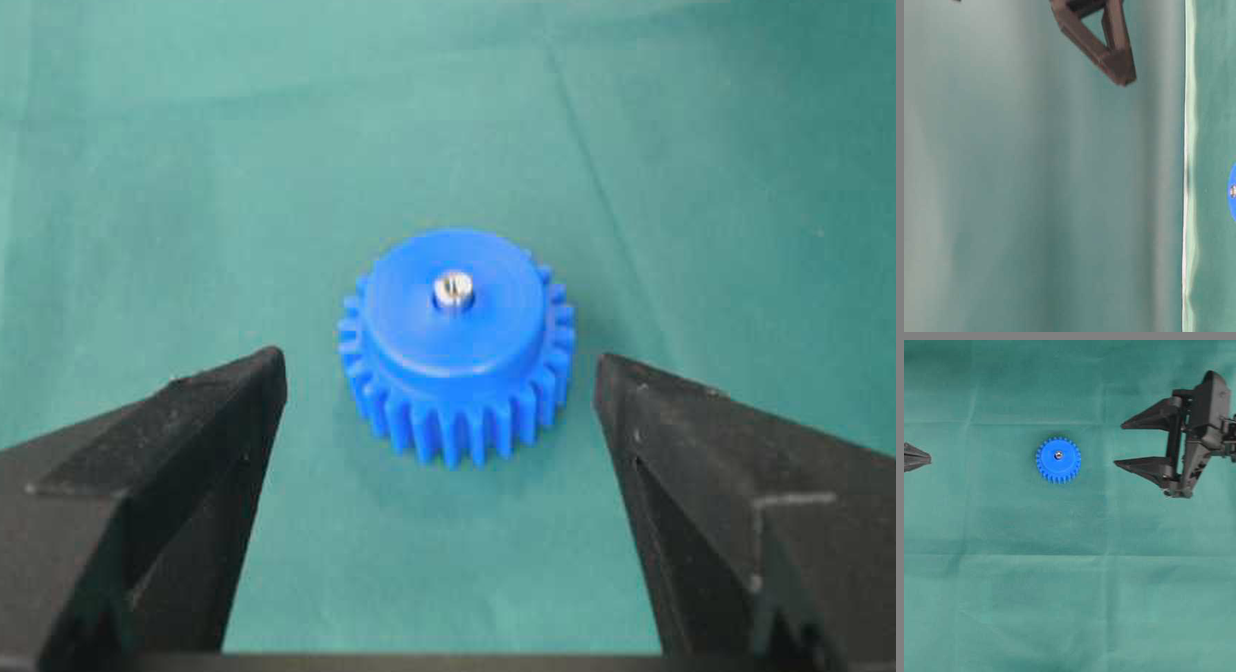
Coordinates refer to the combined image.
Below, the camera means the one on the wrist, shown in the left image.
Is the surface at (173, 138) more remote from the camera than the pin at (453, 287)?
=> yes
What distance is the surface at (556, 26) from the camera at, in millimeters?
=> 441
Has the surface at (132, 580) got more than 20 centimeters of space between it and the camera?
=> no
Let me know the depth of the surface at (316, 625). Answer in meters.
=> 0.294
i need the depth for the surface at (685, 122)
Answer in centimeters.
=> 40.4
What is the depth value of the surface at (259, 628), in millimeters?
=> 294
